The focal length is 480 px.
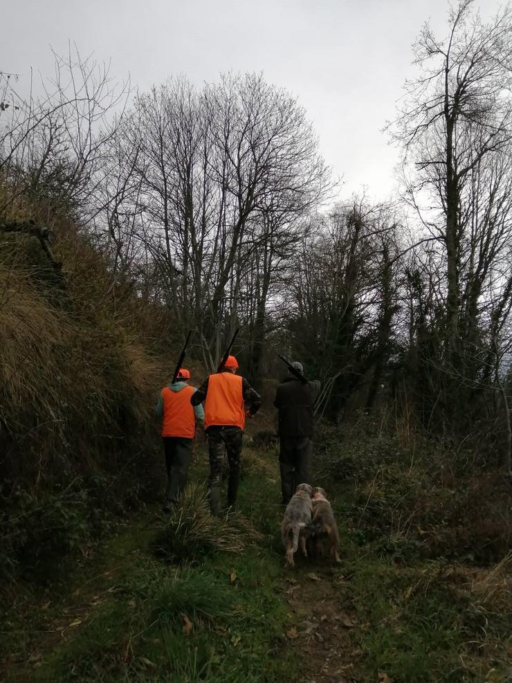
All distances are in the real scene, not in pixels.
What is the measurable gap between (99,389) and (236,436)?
1.81 m

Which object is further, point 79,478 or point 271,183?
point 271,183

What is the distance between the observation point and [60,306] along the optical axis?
6176 millimetres

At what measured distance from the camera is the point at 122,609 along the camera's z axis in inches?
148

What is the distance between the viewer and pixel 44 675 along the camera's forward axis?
10.1 ft

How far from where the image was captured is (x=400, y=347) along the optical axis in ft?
68.2

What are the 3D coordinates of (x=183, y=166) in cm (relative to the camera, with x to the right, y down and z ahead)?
(-217, -526, 1445)

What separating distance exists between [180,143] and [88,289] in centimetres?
907

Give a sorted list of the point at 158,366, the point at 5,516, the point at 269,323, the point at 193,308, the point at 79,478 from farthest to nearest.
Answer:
the point at 269,323, the point at 193,308, the point at 158,366, the point at 79,478, the point at 5,516

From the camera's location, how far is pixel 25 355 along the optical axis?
4.71 metres

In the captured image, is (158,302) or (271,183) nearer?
(158,302)

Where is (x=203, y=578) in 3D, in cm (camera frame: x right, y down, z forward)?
(-44, 199, 404)

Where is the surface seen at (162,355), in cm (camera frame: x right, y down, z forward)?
(-185, 27, 948)

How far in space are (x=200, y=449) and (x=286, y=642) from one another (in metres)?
6.81

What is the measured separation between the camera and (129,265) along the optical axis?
30.3 feet

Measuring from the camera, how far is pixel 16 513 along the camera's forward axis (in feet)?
13.1

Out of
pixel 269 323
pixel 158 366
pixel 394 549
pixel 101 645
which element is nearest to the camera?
pixel 101 645

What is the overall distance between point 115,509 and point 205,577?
6.64ft

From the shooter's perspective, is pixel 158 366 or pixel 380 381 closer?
pixel 158 366

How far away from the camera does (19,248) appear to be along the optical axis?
5.93 m

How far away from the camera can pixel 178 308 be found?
1441cm

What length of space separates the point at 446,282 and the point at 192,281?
797 centimetres

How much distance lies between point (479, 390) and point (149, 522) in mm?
10260
